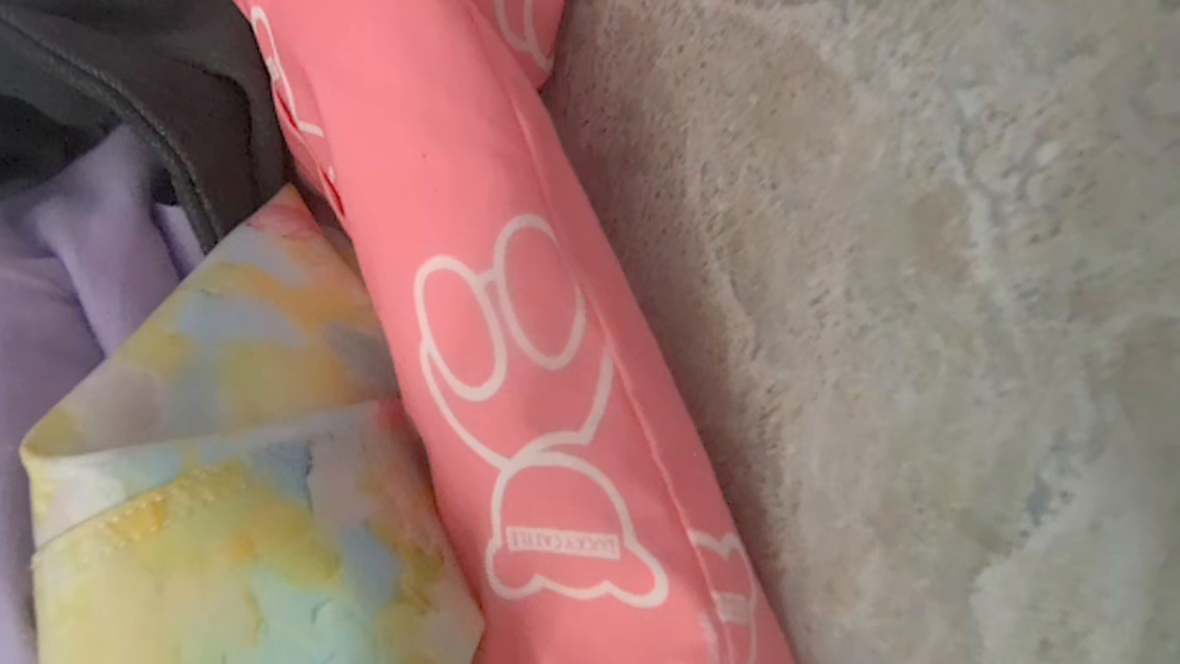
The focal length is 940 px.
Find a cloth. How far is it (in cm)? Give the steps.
Pixel: (258, 611)
Endpoints: (41, 663), (467, 590)
Apparent size = sqrt((467 - 41)^2 + (663 - 590)^2) = 432 px
Real size ≈ 7.2 cm
Depth = focal length * real size / apparent size = 940 * 7.2 / 432 = 15.7 cm
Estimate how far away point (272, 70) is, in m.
0.211
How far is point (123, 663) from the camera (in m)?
0.153
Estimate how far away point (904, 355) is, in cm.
15.0
